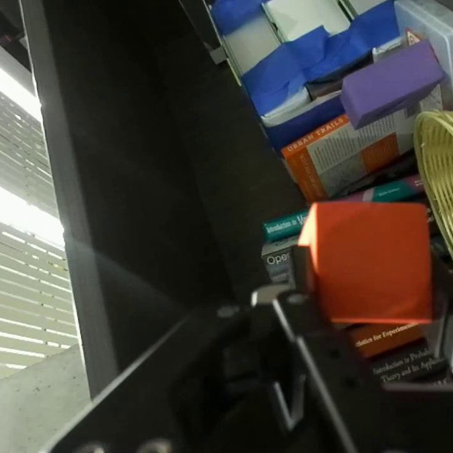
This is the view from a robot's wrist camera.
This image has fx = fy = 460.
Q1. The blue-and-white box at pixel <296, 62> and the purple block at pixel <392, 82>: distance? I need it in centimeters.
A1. My estimate is 12.8 centimeters.

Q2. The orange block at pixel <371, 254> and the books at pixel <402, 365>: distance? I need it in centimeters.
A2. My estimate is 33.3 centimeters.

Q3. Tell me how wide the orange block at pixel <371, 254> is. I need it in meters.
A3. Somewhere near 0.040 meters.

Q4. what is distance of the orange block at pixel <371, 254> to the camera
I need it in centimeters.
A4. It's roughly 14.8 centimeters from the lens.

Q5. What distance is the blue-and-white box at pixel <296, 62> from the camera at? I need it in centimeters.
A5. It's 47.4 centimeters away.

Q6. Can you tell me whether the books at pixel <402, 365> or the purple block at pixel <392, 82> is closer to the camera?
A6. It looks like the purple block is nearer.

